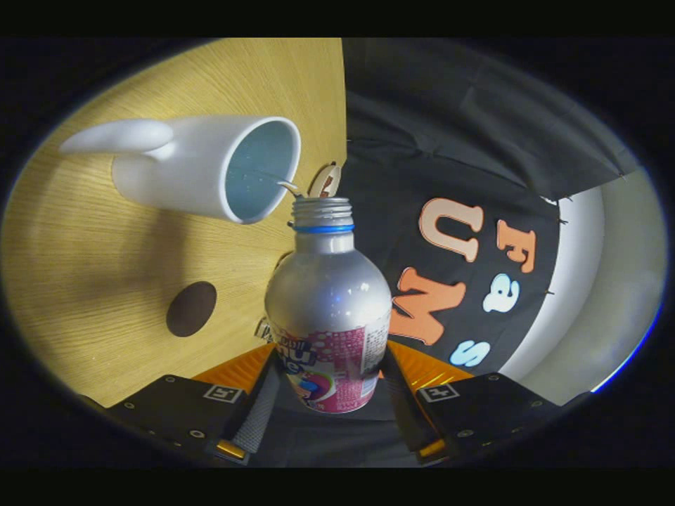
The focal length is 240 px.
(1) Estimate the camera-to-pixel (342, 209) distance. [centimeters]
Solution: From the lens, pixel (342, 209) is about 10.1 centimetres away.
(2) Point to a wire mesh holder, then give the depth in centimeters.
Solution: This image doesn't seem to have a wire mesh holder in it.
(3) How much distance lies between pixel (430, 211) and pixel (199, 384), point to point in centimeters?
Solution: In the real scene, pixel (430, 211) and pixel (199, 384) are separated by 98.6 centimetres, point to point.
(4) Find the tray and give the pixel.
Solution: I can't tell, because I don't see any tray.
